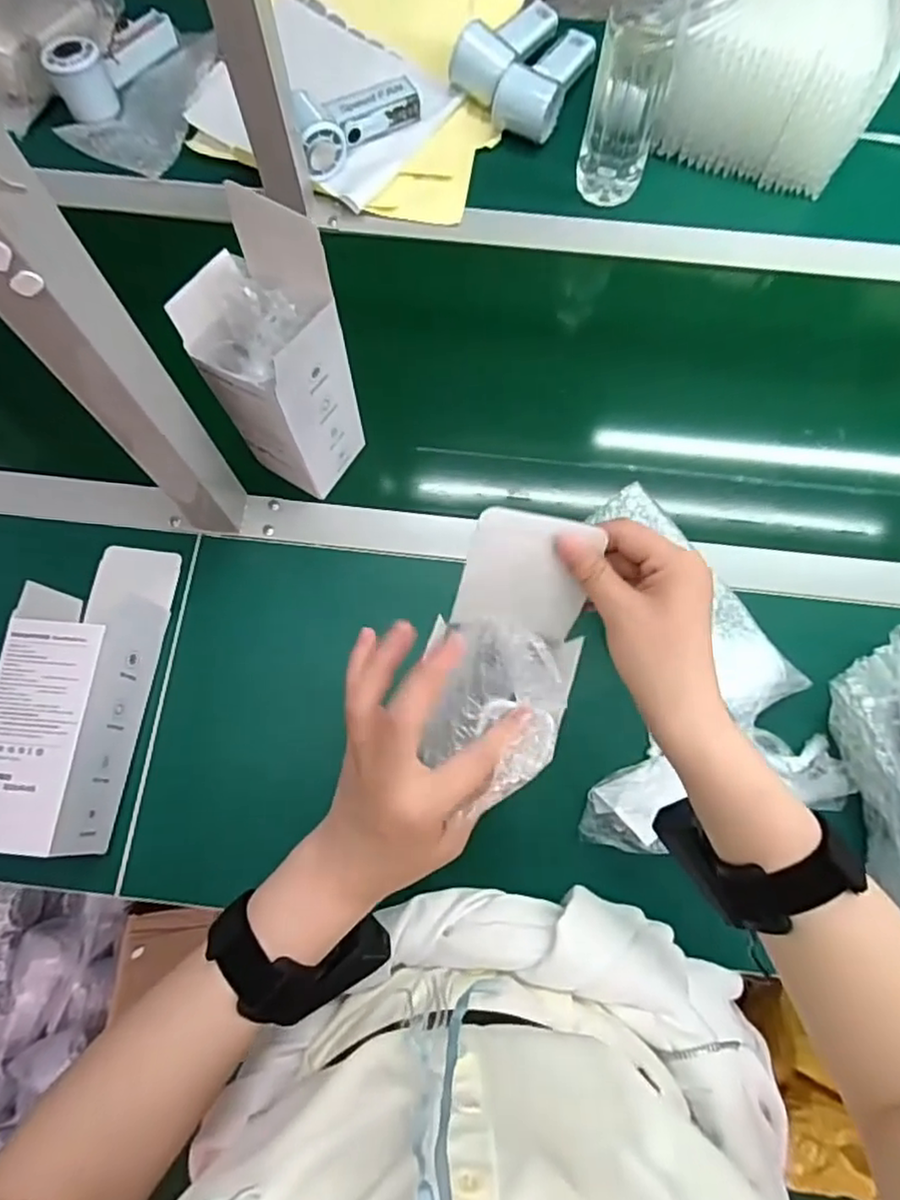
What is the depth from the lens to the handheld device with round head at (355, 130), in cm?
66.6
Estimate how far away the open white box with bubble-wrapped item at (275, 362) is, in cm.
49.0
